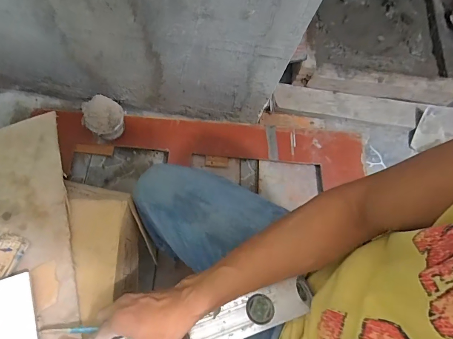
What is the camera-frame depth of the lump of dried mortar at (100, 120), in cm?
75.6
